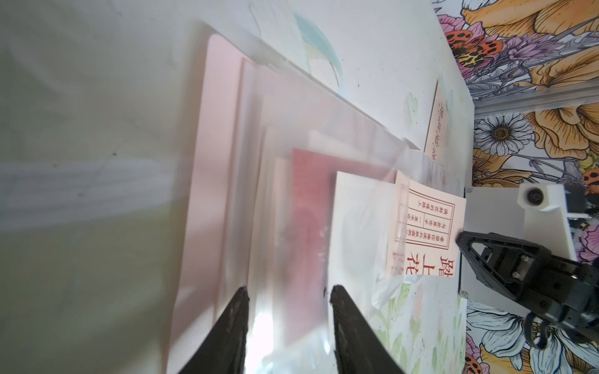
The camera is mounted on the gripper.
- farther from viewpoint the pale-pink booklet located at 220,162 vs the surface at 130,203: the pale-pink booklet located at 220,162
